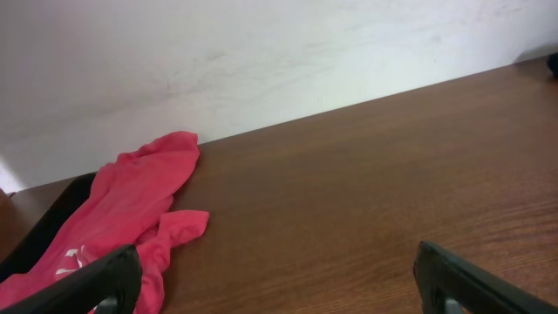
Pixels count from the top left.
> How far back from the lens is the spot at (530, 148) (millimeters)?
It's 373 millimeters away.
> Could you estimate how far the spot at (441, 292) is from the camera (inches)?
The depth is 3.2 inches.
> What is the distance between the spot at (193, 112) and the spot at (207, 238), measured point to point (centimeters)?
It comes to 31.9 centimeters.
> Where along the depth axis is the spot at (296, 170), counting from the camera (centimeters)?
The spot at (296, 170) sits about 45.5 centimeters away.
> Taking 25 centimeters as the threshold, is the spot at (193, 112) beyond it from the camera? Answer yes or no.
Yes.
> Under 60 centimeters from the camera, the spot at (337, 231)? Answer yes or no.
Yes.
